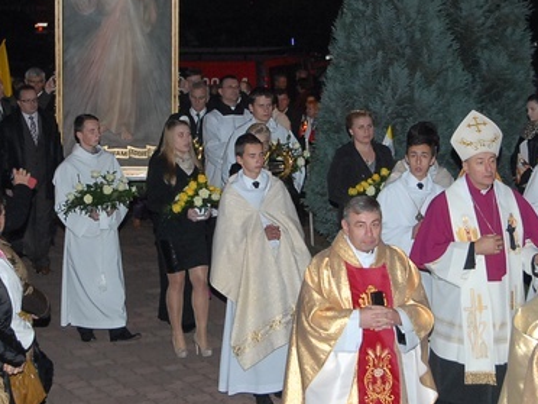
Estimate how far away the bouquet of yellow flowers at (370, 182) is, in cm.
1046.9
